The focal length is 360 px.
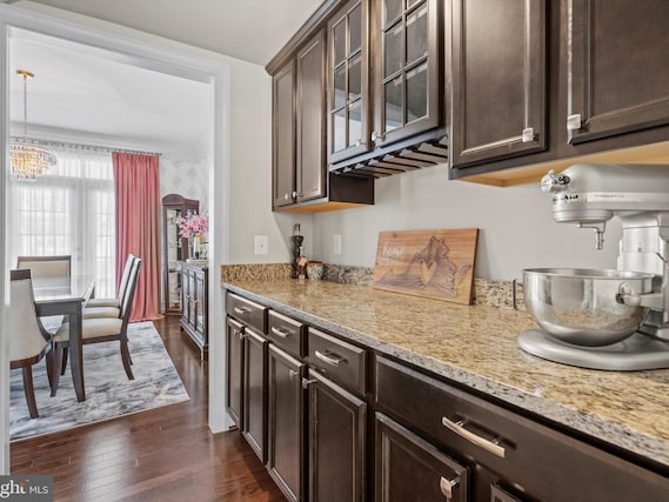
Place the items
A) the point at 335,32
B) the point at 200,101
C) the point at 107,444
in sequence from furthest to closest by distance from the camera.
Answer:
the point at 200,101
the point at 107,444
the point at 335,32

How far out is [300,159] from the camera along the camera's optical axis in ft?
6.97

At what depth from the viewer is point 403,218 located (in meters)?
1.82

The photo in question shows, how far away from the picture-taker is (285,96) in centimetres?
232

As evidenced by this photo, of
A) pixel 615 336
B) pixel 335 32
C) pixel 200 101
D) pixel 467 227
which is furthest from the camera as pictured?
pixel 200 101

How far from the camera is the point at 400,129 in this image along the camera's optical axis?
132 centimetres

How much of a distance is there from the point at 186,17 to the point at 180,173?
435 centimetres

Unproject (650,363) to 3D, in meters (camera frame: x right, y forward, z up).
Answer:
(0.61, 0.66, -0.22)

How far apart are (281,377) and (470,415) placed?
98 cm

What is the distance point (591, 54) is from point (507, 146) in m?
0.26

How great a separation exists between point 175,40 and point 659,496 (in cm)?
274

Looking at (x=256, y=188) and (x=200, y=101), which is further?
(x=200, y=101)

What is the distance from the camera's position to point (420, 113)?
124cm

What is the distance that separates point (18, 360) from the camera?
2377mm

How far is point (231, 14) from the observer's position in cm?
191

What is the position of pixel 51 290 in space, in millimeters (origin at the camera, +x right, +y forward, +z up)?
(-2459, 3201, -348)

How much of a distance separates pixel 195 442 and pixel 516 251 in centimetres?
208

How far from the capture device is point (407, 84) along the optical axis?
1.31 m

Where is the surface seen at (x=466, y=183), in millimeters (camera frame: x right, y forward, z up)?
(557, 1483, 283)

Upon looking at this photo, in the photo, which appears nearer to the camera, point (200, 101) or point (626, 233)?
point (626, 233)

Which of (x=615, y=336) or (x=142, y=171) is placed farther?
(x=142, y=171)

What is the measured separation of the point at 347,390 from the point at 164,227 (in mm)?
5253

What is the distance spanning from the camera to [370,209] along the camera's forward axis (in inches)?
80.9
